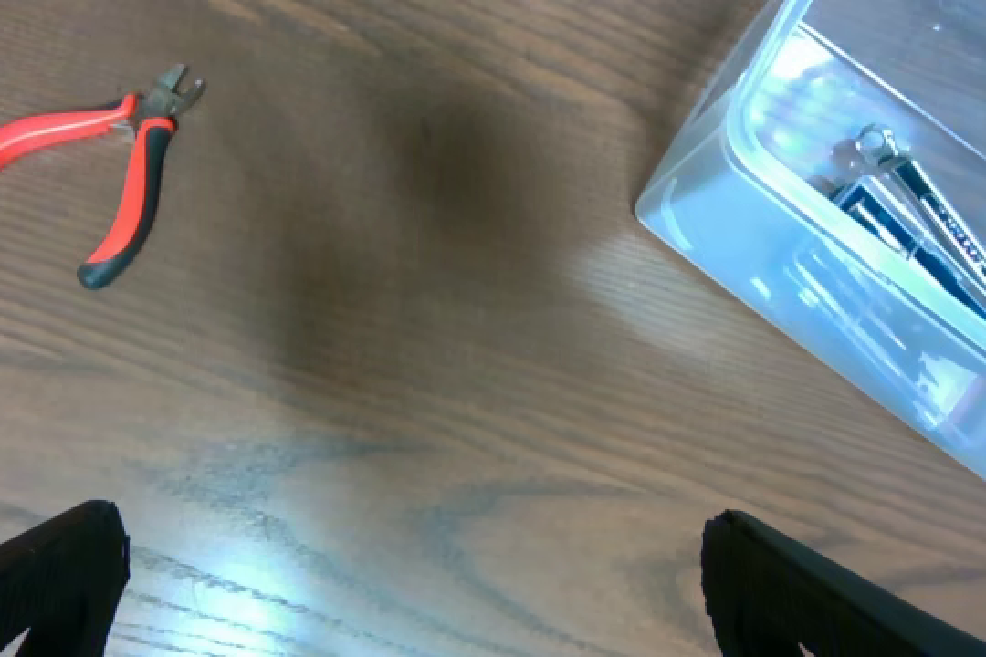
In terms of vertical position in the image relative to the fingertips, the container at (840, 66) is further up.
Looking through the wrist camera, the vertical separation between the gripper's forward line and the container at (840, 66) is 60 millimeters up.
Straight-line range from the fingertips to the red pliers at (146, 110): 254 millimeters.
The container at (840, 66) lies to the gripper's right.
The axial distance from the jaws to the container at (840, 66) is 292 millimeters.
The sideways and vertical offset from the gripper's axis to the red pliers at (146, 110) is 124 millimeters left and 43 millimeters up.
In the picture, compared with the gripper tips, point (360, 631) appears lower.
